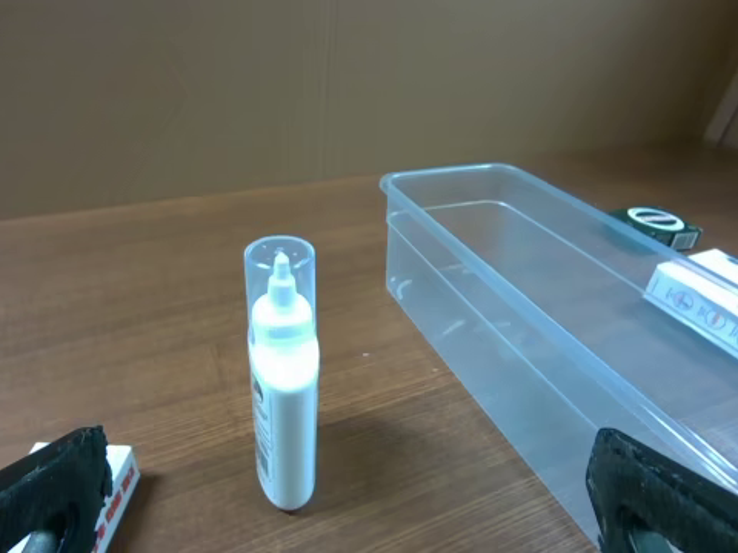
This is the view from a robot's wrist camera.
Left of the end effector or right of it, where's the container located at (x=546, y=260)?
Right
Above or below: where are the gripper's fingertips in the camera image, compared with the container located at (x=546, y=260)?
Below
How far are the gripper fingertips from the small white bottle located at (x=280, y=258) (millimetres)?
119 mm
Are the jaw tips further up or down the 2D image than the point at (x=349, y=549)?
Up
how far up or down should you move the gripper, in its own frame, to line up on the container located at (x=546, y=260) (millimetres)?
Down 96 mm
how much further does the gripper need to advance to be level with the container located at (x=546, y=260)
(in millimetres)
306 mm
